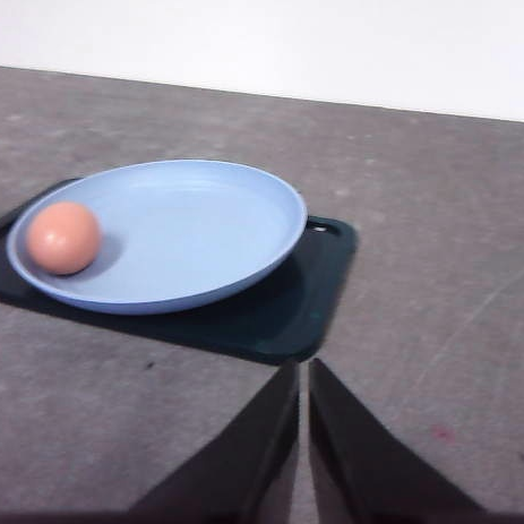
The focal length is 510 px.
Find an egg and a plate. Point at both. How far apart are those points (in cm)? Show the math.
Egg: at (63, 232), depth ≈ 32.4 cm
Plate: at (195, 230), depth ≈ 39.4 cm
Difference in the image plane ≈ 6.8 cm
Depth difference = 39.4 - 32.4 = 7.0 cm
Total distance = √(difference in the image plane² + depth difference²) = √(6.8² + 7.0²) = 9.8 cm
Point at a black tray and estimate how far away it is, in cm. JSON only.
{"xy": [273, 323], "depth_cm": 31.4}
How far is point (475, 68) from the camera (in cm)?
66.5
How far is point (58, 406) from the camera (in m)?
0.261
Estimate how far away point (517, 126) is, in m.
0.671
